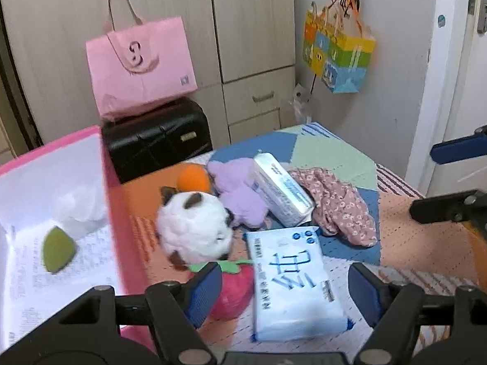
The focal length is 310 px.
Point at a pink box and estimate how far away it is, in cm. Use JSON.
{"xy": [19, 203], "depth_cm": 30.2}
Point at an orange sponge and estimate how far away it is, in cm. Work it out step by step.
Location: (193, 179)
Endpoints: (177, 177), (209, 178)
Span in pixels = sqrt((209 - 177)^2 + (178 - 177)^2) = 32 px
Actual span: about 4.0 cm
Distance = focal length * actual span / span in pixels = 310 * 4.0 / 32 = 38.8 cm
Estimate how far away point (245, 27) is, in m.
1.029
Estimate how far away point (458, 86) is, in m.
0.777
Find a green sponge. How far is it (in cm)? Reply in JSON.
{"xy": [60, 248], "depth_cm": 28.3}
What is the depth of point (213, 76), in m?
1.078
